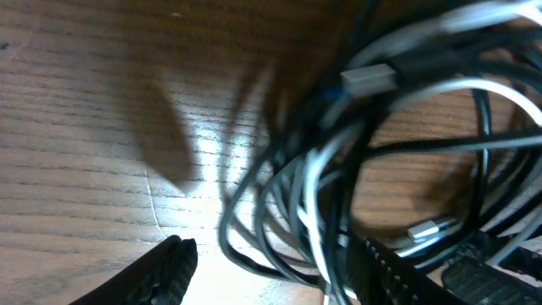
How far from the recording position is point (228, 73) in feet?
0.300

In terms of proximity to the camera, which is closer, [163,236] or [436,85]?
[436,85]

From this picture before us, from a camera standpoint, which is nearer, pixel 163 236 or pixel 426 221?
pixel 163 236

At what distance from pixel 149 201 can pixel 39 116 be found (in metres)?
0.046

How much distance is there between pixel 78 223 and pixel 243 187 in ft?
0.220

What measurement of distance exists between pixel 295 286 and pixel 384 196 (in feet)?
0.230

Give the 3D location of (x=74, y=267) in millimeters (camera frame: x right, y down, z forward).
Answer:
(-86, 50, 121)

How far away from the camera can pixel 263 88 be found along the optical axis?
0.096 m

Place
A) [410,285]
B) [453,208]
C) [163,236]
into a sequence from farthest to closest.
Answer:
[453,208] > [163,236] > [410,285]

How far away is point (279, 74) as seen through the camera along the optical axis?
94 millimetres

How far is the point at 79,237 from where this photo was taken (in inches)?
4.46

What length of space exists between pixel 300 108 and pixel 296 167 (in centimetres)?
2.2

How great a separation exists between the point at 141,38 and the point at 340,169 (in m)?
0.082

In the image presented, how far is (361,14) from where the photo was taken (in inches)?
3.51

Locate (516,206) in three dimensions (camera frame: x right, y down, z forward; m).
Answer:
(0.125, 0.027, 0.140)

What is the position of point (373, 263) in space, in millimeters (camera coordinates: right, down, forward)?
(31, 33, 83)

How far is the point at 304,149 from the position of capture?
102 millimetres

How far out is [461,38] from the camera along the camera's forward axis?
9.1 cm

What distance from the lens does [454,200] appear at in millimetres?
139

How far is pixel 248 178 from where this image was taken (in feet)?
0.370

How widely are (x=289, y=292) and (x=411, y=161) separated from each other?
0.315ft

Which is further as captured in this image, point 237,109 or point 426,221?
point 426,221

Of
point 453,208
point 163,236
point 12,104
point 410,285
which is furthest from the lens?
point 453,208
